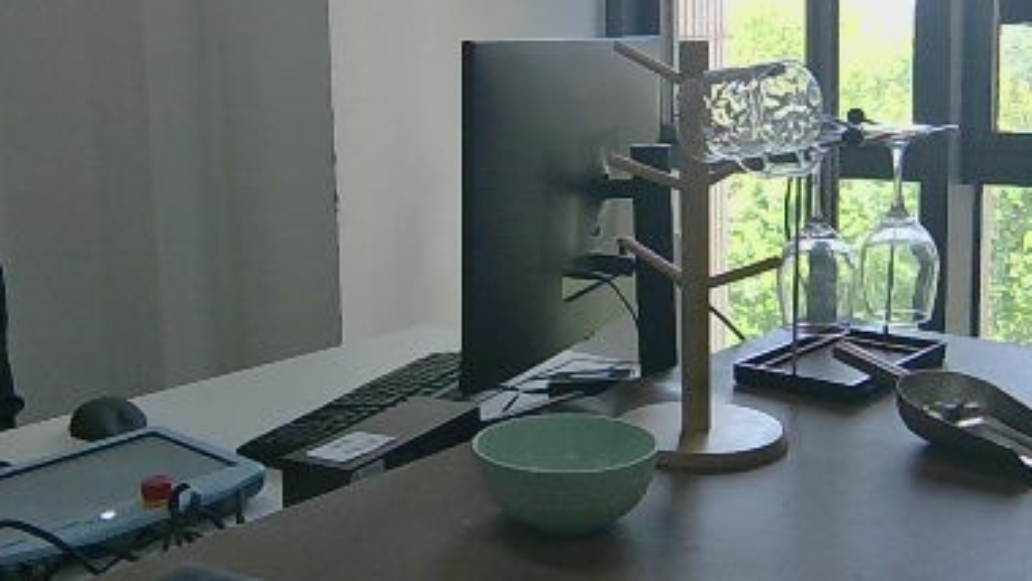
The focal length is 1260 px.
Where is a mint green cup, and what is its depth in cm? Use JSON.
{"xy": [566, 476], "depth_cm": 84.7}
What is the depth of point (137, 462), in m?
1.30
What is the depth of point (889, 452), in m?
1.05
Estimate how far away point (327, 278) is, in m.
2.67
